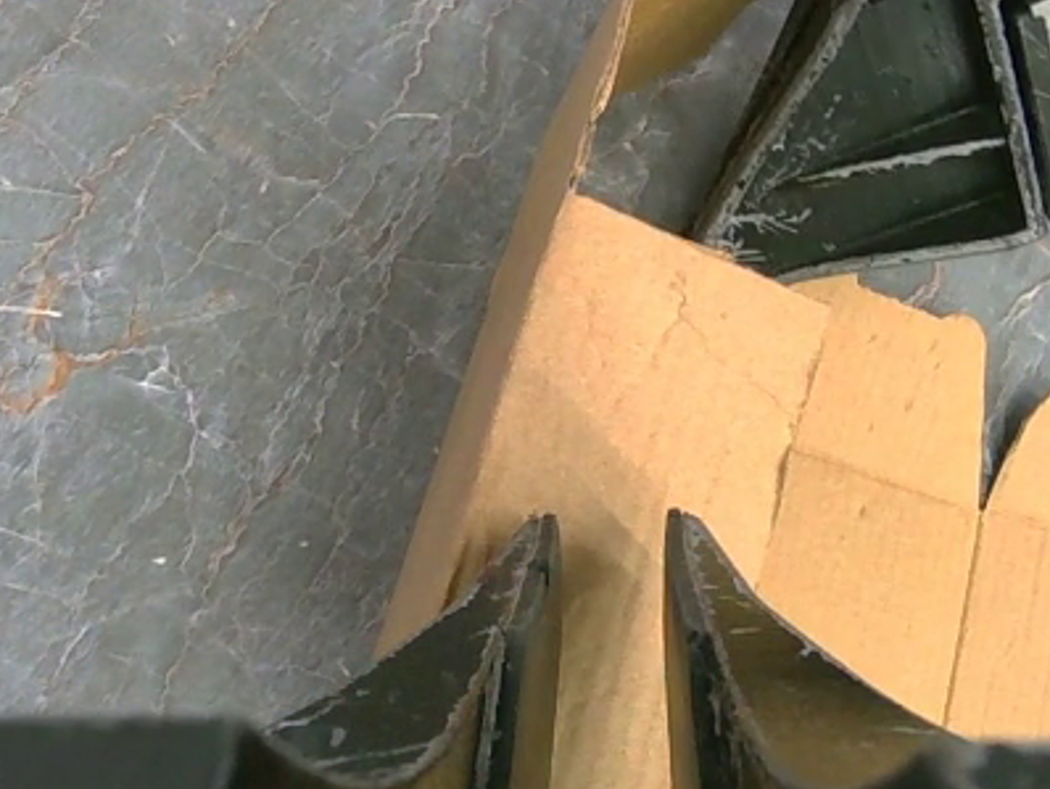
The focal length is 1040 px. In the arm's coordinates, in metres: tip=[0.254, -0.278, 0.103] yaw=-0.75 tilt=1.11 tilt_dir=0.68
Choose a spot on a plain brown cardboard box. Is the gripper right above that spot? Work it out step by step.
Plain brown cardboard box: at (645, 376)
Spot straight below the gripper: (596, 550)
Error right in the picture ≈ 0.007 m
Error up in the picture ≈ 0.027 m
Picture right, in the arm's axes = (cos(yaw), sin(yaw)) = (cos(-0.75), sin(-0.75)) = (0.732, -0.682)
Picture up, in the arm's axes = (-sin(yaw), cos(yaw)) = (0.682, 0.732)
Move = error right × picture right + error up × picture up = 0.007 × (0.732, -0.682) + 0.027 × (0.682, 0.732) = (0.024, 0.015) m
New position = tip + move = (0.254, -0.278) + (0.024, 0.015) = (0.278, -0.263) m
Distance to move = √(0.024² + 0.015²) = 0.028 m
Lined up (within 0.02 m)? 0.028 ≥ 0.02, so no
